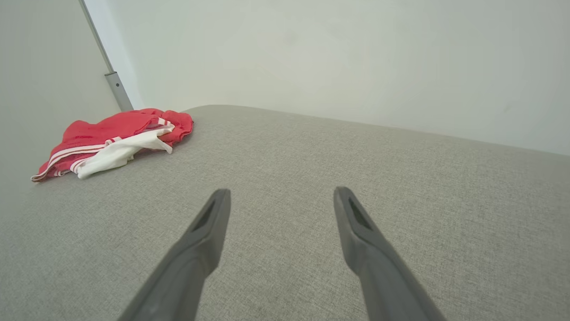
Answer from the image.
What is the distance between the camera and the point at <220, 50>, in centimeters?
68.4
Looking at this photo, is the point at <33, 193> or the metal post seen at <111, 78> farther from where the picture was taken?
metal post seen at <111, 78>
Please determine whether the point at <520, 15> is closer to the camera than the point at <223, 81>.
Yep
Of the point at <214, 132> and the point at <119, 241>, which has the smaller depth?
point at <119, 241>
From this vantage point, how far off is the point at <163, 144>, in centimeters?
34.0
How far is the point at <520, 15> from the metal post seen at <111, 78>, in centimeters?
110.9
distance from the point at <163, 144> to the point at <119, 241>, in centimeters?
14.1
